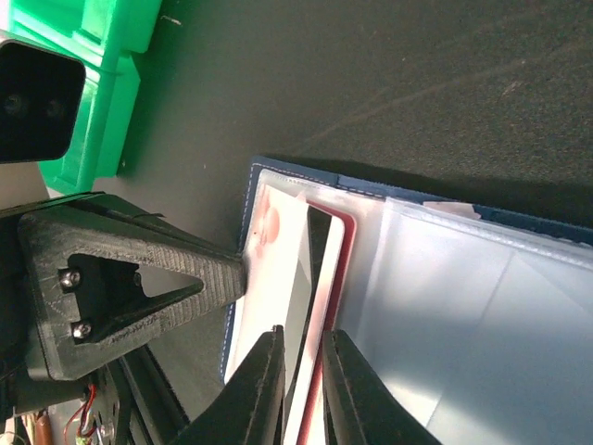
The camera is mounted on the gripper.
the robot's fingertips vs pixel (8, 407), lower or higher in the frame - higher
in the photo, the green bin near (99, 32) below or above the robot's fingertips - above
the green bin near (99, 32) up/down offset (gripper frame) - 81 millimeters up
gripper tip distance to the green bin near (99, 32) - 232 millimeters
